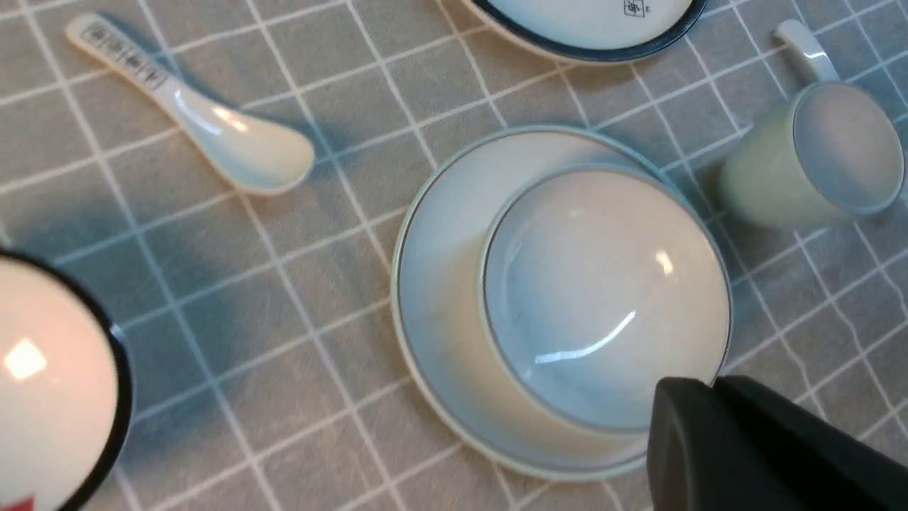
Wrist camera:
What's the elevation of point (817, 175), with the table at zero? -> 7.0 cm
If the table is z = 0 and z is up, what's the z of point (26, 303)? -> 4.1 cm
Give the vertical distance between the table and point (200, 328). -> 0.0 cm
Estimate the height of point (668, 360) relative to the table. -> 3.3 cm
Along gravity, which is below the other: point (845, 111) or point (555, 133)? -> point (555, 133)
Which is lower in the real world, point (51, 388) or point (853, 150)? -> point (51, 388)
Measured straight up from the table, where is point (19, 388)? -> 2.0 cm
